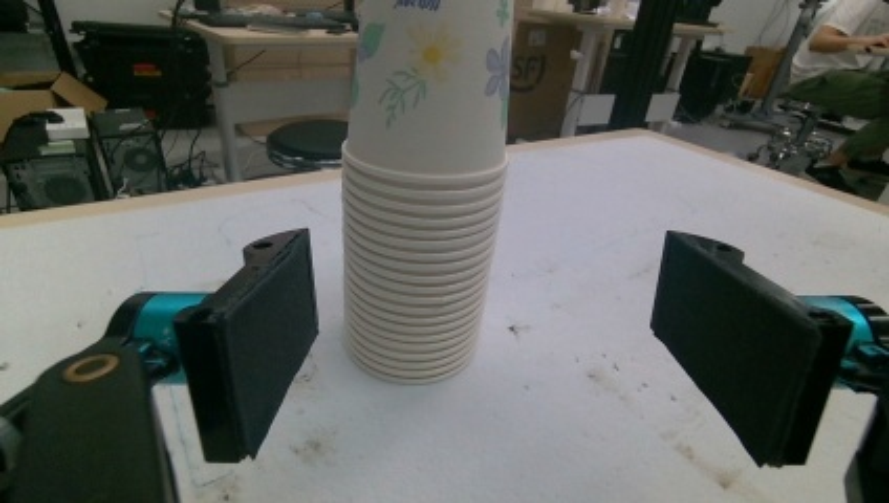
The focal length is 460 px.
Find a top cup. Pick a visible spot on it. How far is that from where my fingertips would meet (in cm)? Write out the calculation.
Where the fingertips would meet: pixel (483, 281), depth ≈ 11.4 cm
Top cup: pixel (430, 86), depth ≈ 15.7 cm
Ahead = object depth − fingertip depth = 15.7 − 11.4 = 4.3 cm
Right of the fingertips ≈ -1.4 cm
Down from the fingertips ≈ -6.4 cm
Distance = √(ahead² + right² + down²) = √(4.3² + (-1.4)² + (-6.4)²) = 7.8 cm
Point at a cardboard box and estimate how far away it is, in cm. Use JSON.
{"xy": [70, 95], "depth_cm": 189.8}
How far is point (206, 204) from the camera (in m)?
0.361
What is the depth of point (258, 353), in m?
0.078
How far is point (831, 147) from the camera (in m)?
2.872
